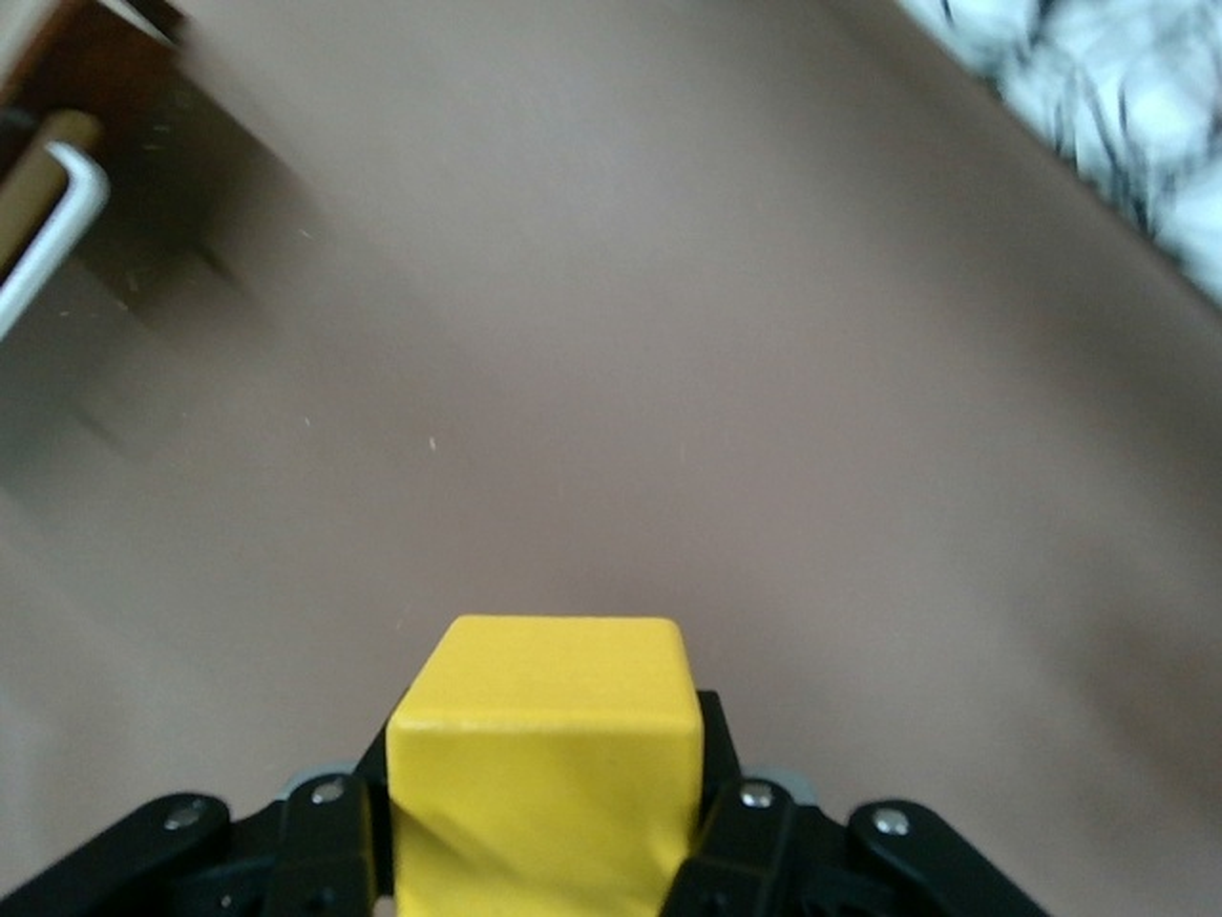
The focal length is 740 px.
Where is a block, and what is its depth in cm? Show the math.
Position in the image: (545, 736)
Edges: (388, 766), (699, 766)
Size in the image = 699 − 388 = 311 px
True size ≈ 4.9 cm
Depth = focal length × true size ÷ size in the image = 740 × 4.9 ÷ 311 = 11.7 cm
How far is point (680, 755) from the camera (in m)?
0.114
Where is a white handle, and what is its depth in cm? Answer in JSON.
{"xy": [86, 191], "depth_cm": 42.2}
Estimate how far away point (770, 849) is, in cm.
10.2
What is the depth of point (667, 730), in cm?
11.3
